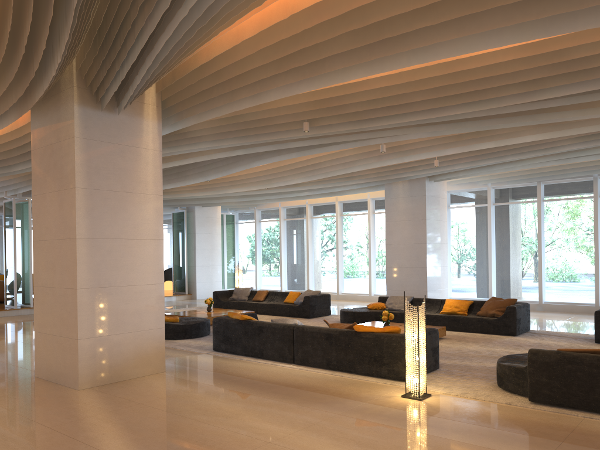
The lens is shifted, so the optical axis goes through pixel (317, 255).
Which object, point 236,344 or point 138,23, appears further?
point 236,344

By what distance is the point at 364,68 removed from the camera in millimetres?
5506

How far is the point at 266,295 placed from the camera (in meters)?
15.0

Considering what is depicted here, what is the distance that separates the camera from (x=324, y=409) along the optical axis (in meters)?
5.47

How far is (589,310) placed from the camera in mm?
13342

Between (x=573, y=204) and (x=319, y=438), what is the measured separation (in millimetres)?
11761

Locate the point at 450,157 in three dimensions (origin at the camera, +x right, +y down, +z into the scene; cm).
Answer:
(291, -214, 1144)

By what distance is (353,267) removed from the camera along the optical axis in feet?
60.0

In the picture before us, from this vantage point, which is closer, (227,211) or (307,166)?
(307,166)

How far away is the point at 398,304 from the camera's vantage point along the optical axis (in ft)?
38.8

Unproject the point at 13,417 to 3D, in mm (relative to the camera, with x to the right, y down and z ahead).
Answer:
(-3133, 1673, 5351)

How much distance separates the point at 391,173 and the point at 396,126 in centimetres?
522

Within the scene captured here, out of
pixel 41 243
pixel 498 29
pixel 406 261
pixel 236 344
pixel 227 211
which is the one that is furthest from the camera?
pixel 227 211

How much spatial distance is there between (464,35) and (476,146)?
509 centimetres

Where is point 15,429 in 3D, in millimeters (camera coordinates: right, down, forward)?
(-2899, 1670, 4981)

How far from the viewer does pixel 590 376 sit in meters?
5.11

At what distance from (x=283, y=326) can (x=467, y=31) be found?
4743 mm

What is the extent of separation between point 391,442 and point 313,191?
12.2 m

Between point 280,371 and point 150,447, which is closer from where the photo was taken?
point 150,447

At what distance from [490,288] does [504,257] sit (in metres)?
0.98

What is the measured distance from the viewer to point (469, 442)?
4.46 meters

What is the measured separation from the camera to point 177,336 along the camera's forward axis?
396 inches

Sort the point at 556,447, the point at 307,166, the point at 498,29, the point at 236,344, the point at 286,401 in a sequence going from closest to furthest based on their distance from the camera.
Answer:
the point at 556,447
the point at 498,29
the point at 286,401
the point at 236,344
the point at 307,166
